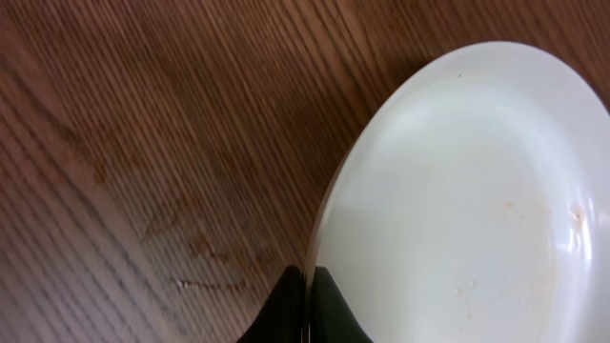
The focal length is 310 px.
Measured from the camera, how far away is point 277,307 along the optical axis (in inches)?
2.66

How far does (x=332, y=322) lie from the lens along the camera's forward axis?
2.41 inches

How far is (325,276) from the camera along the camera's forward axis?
0.278 ft

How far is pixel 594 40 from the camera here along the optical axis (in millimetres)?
182

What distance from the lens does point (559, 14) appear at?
0.179 metres

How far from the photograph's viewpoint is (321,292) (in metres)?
0.075

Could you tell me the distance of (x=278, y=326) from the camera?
0.060 meters

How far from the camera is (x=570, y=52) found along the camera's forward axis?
0.588 ft

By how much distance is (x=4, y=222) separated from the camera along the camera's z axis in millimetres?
134
